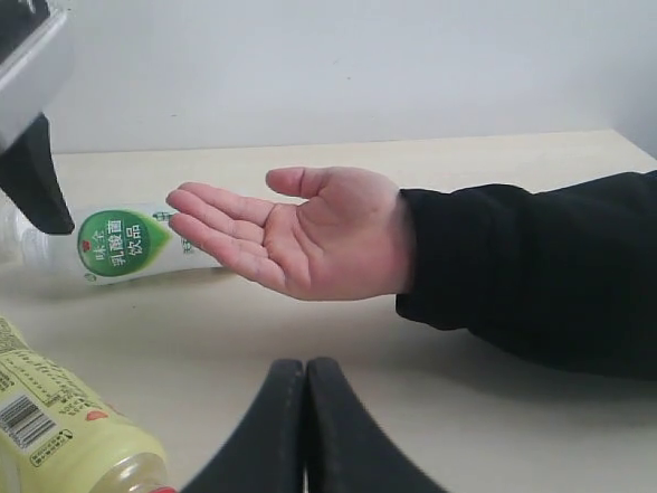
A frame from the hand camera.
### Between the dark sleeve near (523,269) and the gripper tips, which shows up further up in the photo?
the dark sleeve near (523,269)

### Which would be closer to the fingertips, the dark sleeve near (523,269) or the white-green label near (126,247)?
dark sleeve

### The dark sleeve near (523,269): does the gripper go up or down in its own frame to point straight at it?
down

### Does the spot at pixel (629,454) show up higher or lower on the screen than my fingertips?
lower

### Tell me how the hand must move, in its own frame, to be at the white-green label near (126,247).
left 12.7 cm; down 7.3 cm; forward 29.1 cm

